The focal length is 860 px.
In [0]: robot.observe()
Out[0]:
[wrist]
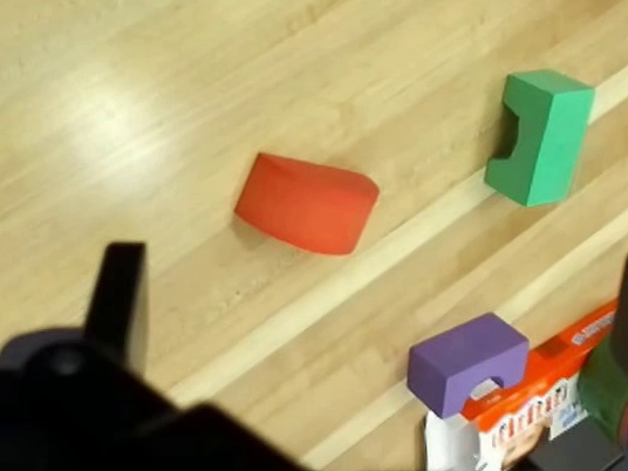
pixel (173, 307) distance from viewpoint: 465 mm.
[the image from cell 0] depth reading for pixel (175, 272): 454 mm.
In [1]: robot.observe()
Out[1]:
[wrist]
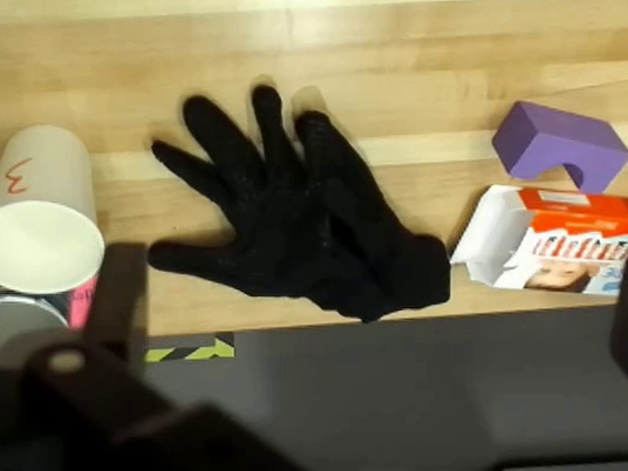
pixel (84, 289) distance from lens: 664 mm.
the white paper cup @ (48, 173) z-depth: 502 mm.
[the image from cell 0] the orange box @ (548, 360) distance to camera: 695 mm.
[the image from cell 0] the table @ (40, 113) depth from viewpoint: 366 mm.
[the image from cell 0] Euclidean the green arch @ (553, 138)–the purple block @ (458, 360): 168 mm.
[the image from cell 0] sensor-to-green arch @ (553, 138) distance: 525 mm.
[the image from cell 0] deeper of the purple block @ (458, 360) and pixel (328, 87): The purple block @ (458, 360).
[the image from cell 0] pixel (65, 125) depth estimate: 376 mm.
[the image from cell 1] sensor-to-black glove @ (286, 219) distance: 595 mm.
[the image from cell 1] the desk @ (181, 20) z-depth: 514 mm.
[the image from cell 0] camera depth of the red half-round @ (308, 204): 438 mm.
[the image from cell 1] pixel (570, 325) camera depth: 2583 mm.
